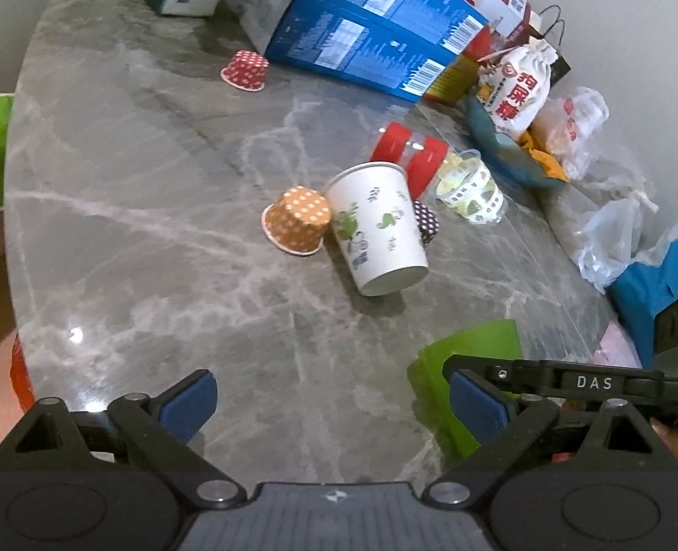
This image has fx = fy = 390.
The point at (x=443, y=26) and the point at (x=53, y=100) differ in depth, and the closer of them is the point at (x=53, y=100).
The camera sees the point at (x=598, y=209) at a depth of 629 mm.
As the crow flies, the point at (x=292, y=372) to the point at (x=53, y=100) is 289 mm.
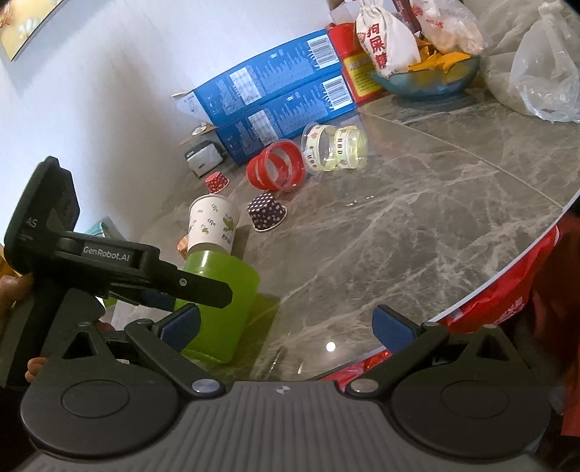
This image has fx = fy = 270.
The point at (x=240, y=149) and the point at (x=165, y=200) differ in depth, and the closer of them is the point at (x=240, y=149).
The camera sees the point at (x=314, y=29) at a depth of 649 mm.
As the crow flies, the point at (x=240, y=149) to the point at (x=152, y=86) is 413 mm.
